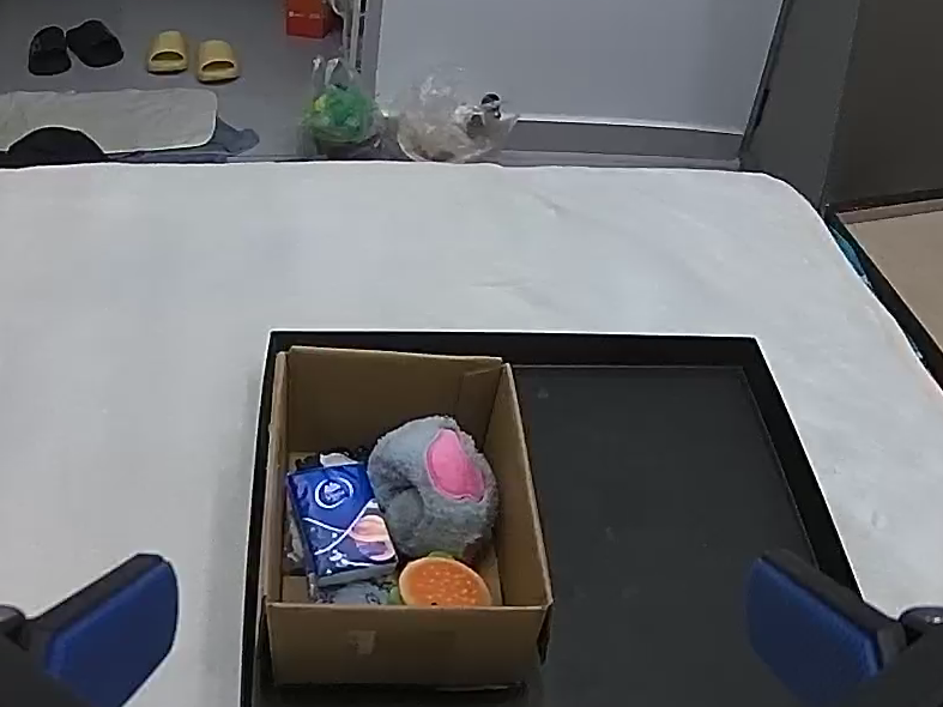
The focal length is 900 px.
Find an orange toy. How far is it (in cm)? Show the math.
Pixel: (442, 585)
Edges: (398, 581), (487, 581)
Span in pixels = 487 − 398 = 89 px
Actual span ≈ 4.8 cm
Distance from the camera = focal length × actual span ÷ span in pixels = 900 × 4.8 ÷ 89 = 48.5 cm
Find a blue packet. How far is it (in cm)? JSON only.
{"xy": [344, 517], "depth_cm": 48.3}
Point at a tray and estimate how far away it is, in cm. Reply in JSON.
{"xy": [668, 535], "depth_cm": 56.6}
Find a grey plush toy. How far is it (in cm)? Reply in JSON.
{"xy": [434, 487], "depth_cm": 48.2}
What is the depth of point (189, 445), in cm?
58.4
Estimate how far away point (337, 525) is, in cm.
47.9
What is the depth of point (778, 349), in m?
0.73
